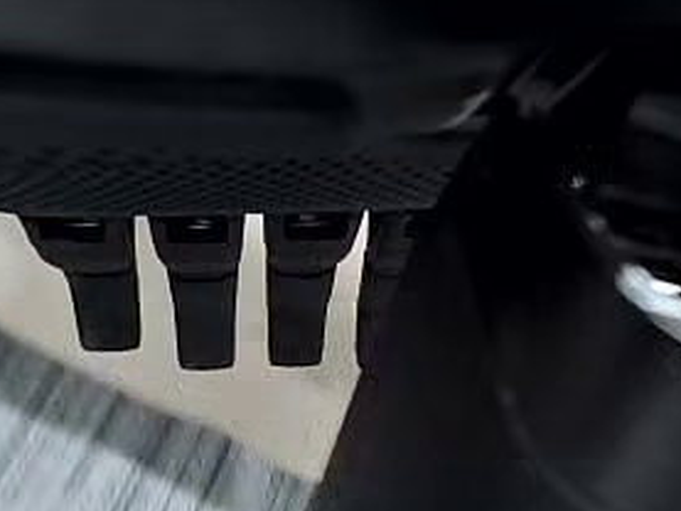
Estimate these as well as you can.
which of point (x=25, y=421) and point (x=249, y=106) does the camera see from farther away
Point (x=25, y=421) sits farther back.
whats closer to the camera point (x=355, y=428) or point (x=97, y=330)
That would be point (x=355, y=428).
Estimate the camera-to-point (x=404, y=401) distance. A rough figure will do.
Maybe 0.07 m.
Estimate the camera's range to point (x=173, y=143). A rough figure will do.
Depth: 0.07 m.
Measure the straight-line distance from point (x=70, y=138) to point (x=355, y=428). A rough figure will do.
Just about 0.04 m.
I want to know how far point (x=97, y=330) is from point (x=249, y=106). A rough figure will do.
About 0.12 m.
